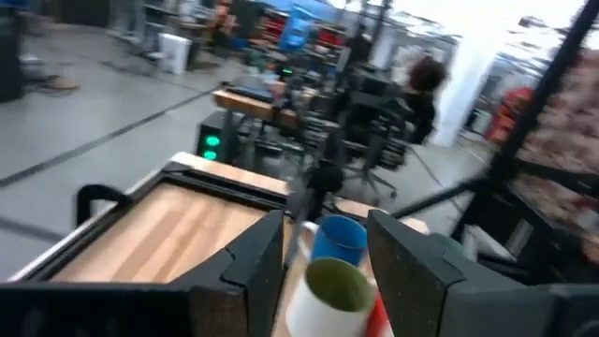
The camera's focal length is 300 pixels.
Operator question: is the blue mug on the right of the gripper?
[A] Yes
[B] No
A
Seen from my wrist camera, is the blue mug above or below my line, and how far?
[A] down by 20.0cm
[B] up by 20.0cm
A
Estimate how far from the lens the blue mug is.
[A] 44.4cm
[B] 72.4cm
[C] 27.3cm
A
